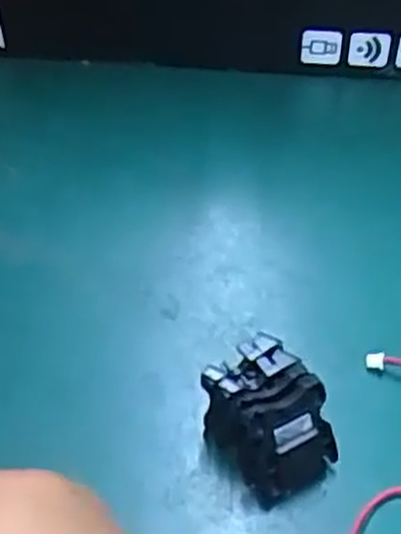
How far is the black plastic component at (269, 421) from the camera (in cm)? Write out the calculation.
Edges: (237, 348), (324, 478)
Real size ~ 3.8 cm
Apparent size = sqrt((324 - 237)**2 + (478 - 348)**2) = 156 px
Focal length ~ 780 px
Distance from the camera = focal length * real size / apparent size = 780 * 3.8 / 156 = 19.0 cm
